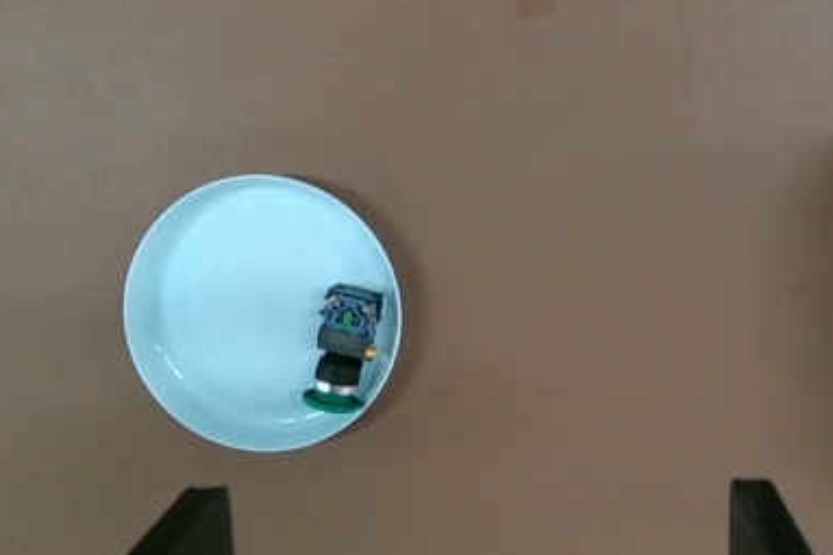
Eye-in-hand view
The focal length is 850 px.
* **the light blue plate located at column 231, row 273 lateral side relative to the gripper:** left
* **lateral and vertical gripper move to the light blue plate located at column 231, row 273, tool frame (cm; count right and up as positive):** (-19.8, -3.6)
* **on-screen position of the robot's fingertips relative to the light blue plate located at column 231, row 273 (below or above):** below
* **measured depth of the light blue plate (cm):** 56.7
